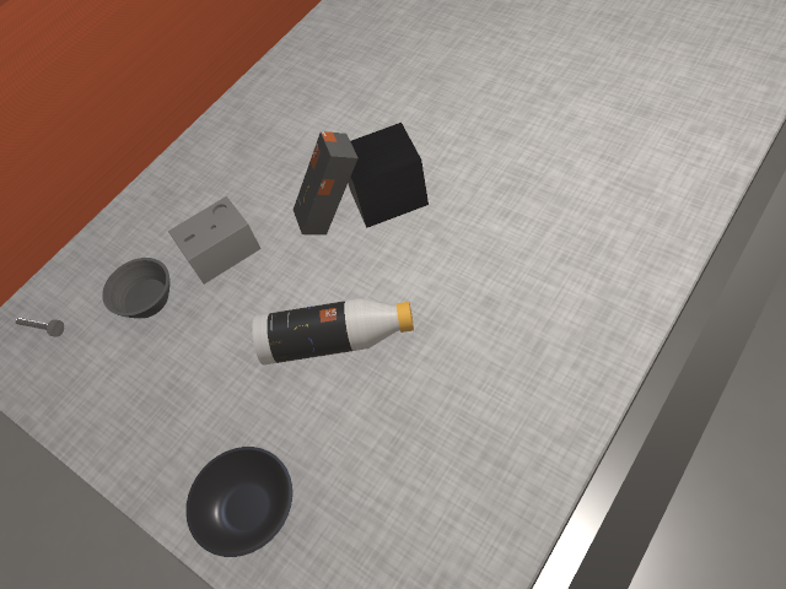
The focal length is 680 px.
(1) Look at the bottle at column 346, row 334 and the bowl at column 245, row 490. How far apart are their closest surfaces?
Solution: 0.09 meters
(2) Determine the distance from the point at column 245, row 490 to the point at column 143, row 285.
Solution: 0.29 meters
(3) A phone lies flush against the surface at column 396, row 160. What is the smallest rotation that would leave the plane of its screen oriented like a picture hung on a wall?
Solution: 89 deg
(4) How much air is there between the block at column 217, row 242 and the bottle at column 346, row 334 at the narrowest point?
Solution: 0.10 meters
